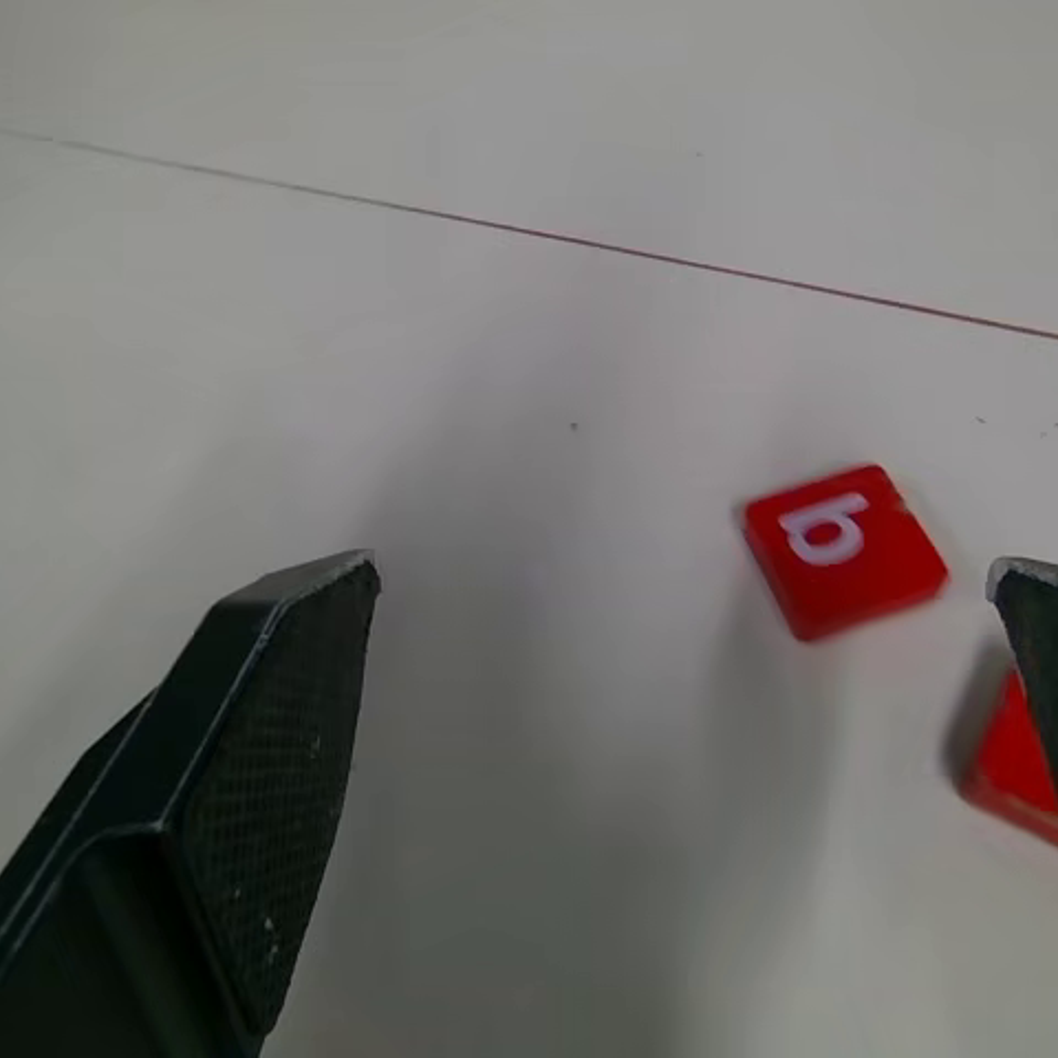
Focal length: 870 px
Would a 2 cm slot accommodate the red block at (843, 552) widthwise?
No
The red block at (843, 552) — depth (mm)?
Approx. 169 mm
